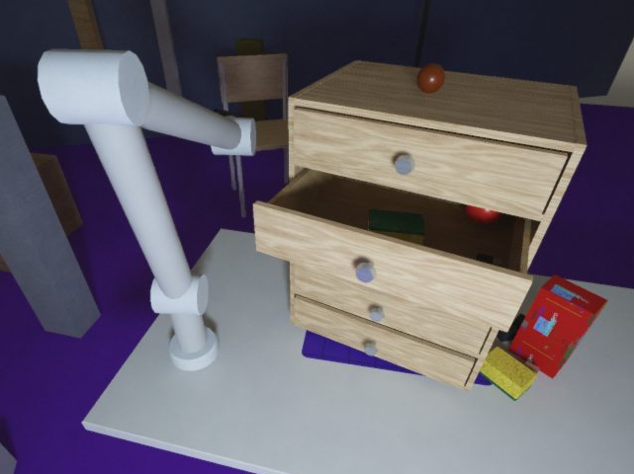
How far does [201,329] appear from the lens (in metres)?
0.77

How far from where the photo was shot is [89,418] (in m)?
0.69

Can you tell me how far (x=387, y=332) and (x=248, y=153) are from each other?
0.47 meters

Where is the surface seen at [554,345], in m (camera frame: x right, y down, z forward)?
(0.464, 0.214, 0.781)

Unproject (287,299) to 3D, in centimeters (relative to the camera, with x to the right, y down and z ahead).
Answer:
(-7.5, 15.8, 97.1)

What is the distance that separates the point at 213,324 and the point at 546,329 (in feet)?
2.30

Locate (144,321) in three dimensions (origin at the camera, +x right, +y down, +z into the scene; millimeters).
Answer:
(-789, 388, 1752)

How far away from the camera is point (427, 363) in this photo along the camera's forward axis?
2.523ft

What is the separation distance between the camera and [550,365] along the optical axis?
2.635 ft

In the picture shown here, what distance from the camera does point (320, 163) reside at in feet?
2.10

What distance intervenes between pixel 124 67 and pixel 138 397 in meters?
0.60

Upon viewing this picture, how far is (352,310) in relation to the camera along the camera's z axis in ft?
2.56

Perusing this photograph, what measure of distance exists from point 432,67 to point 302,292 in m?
0.47

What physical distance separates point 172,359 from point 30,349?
1249 millimetres

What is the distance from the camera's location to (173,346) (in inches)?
31.31

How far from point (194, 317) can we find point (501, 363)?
61.3cm

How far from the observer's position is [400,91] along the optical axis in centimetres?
65.9

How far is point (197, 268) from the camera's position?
1058mm
